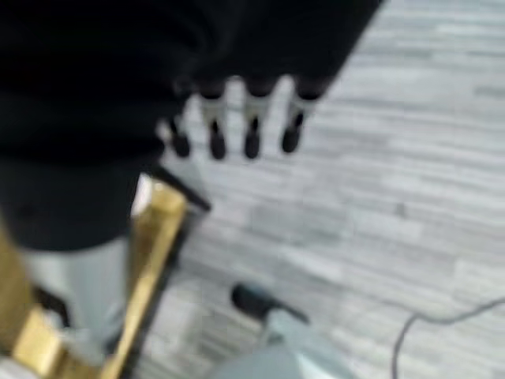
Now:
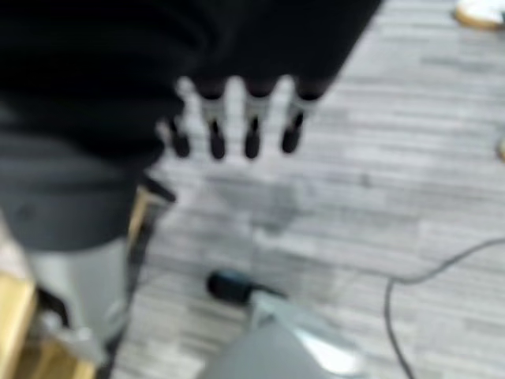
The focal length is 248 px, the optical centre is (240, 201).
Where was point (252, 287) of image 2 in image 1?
[273, 304]
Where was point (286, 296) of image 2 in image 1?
[305, 317]
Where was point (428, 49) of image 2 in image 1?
[483, 79]
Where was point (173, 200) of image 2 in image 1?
[207, 209]
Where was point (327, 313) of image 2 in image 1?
[347, 341]
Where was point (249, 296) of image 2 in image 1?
[267, 313]
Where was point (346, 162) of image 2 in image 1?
[382, 189]
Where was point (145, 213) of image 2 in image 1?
[183, 220]
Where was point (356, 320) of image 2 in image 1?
[376, 353]
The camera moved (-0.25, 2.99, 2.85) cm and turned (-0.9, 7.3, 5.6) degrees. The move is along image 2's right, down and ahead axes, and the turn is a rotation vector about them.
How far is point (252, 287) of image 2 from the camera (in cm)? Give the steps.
Match in image 1: (273, 304)
Lens distortion: small
Corrected for the turn = (273, 304) rotated by (0.9, -7.3, -5.6) degrees = (251, 296)
Disparity in y = 296 − 287 = 9 px, too small to triangulate
Estimated depth ≈ 59.2 cm
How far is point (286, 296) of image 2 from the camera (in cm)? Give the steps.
Match in image 1: (305, 317)
Lens distortion: small
Corrected for the turn = (305, 317) rotated by (0.9, -7.3, -5.6) degrees = (282, 304)
Disparity in y = 304 − 296 = 8 px, too small to triangulate
Estimated depth ≈ 57.8 cm
